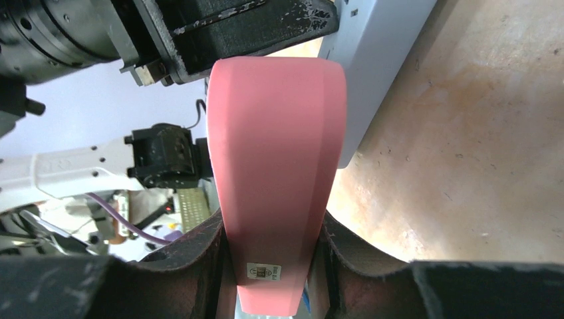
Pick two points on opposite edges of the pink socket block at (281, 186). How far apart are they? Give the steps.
True span ~ 3.0 cm
Edges: (217, 185), (330, 188)
Span in pixels = sqrt((330 - 217)**2 + (188 - 185)**2) = 113 px
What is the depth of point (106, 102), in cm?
63.3
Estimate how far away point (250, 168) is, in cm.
7.1
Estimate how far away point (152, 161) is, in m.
0.374
